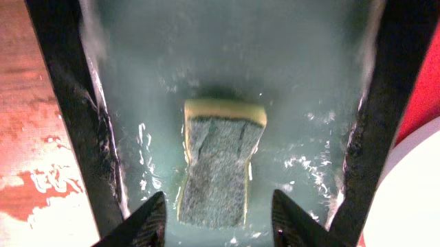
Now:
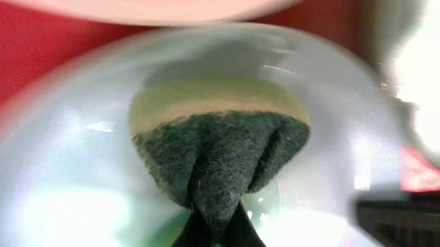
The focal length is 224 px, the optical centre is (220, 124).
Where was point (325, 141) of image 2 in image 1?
out of view
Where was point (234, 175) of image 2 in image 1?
moved
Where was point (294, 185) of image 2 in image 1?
out of view
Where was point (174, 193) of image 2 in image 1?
moved
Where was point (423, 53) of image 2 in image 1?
out of view
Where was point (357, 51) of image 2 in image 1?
out of view
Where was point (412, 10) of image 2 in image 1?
out of view
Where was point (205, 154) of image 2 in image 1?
moved
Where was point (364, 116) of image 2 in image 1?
out of view
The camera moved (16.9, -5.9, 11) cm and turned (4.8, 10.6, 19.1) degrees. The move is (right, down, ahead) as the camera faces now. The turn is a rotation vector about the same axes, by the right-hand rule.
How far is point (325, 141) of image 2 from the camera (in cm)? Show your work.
Match in image 1: out of view, so can't triangulate
Depth by eye ≈ 12.1 cm
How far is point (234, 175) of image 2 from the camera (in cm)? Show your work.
Match in image 1: it moved, so can't triangulate
Depth by eye ≈ 7.5 cm
